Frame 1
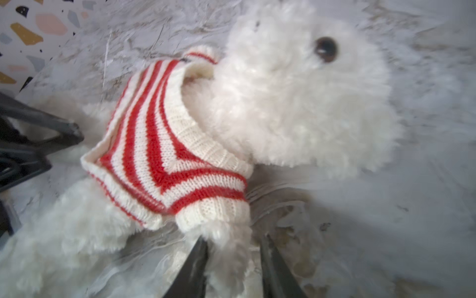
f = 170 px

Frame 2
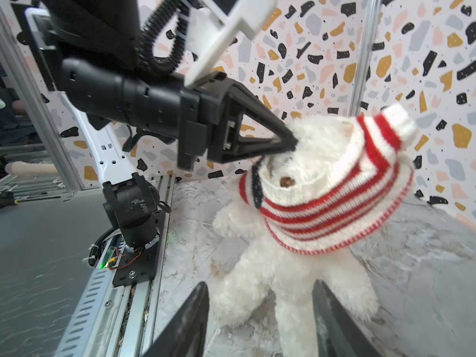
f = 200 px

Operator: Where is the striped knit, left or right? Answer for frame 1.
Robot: Left
